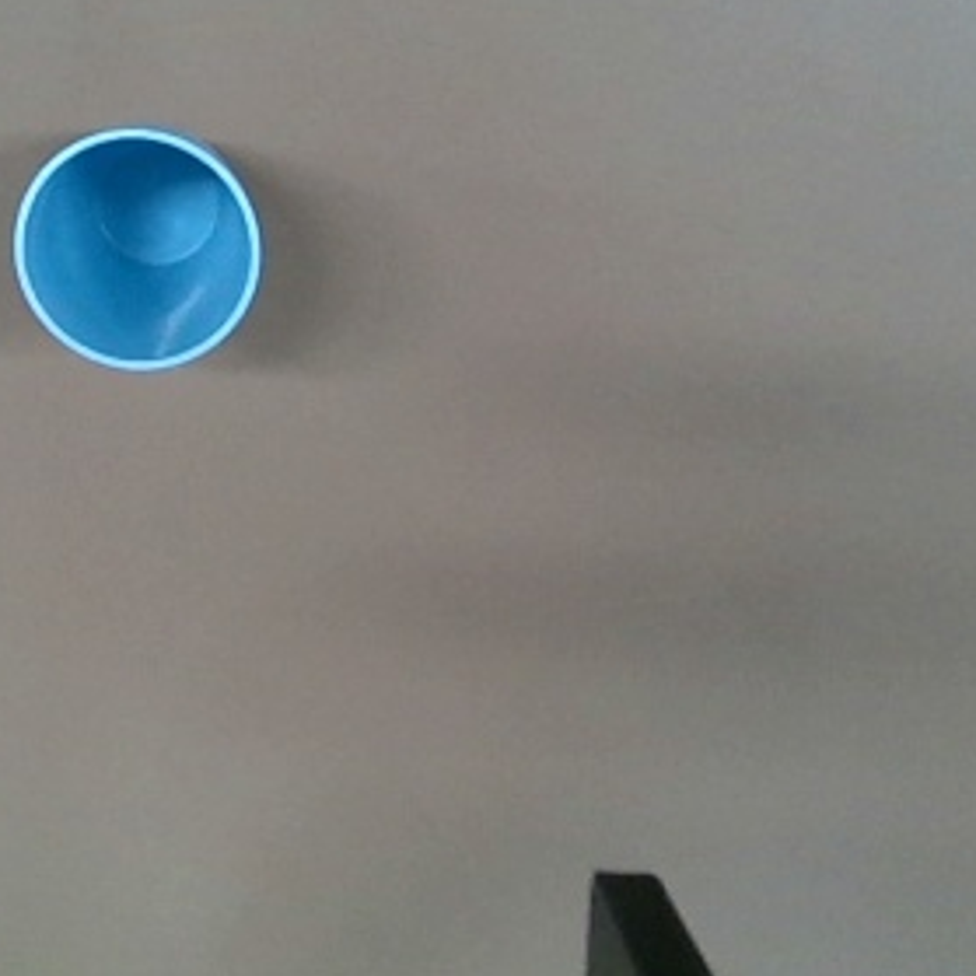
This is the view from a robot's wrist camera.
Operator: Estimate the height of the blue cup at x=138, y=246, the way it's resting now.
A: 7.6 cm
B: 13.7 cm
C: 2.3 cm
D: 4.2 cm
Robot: A
